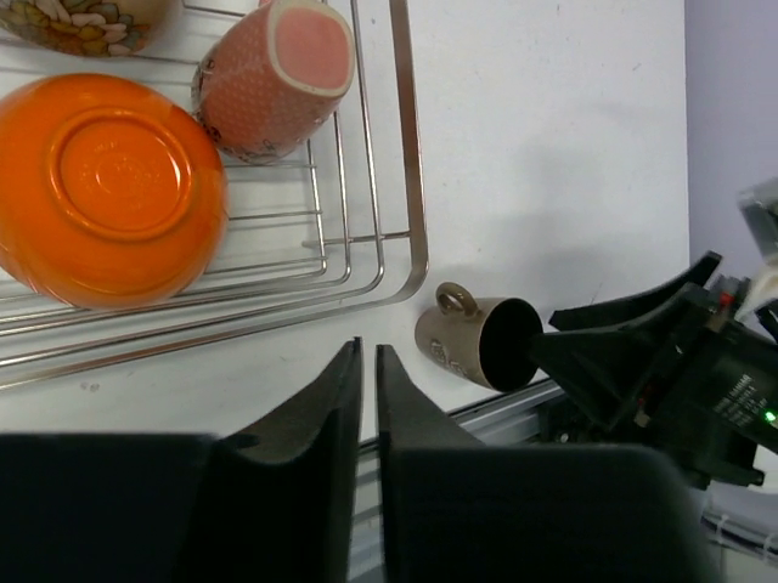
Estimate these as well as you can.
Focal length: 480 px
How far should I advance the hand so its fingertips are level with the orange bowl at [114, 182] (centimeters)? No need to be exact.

8 centimeters forward.

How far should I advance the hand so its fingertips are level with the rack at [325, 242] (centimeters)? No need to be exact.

16 centimeters forward.

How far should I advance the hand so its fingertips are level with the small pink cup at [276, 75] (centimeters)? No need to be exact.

12 centimeters forward.

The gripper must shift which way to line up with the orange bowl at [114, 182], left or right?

Confirmed: left.

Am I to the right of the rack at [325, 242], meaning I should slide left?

Yes.

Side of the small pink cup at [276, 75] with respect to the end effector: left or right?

Confirmed: left.

